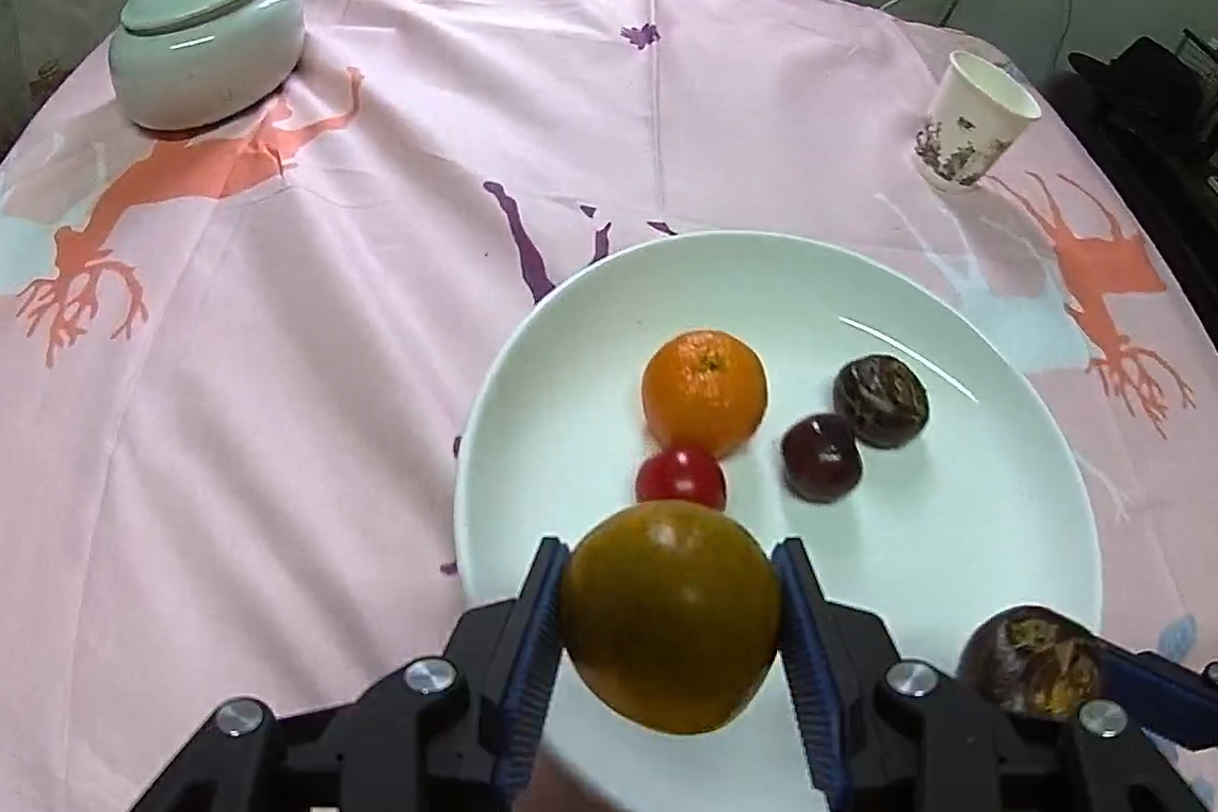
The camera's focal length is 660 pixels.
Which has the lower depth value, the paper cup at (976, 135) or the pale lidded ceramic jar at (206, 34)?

The pale lidded ceramic jar.

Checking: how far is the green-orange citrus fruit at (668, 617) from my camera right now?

98 mm.

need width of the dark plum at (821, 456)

30 mm.

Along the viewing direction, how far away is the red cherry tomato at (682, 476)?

213 mm.

